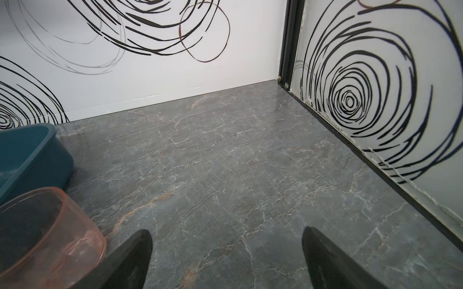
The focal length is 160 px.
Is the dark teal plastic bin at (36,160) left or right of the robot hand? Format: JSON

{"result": "left"}

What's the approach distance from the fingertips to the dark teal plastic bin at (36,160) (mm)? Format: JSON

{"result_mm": 110}

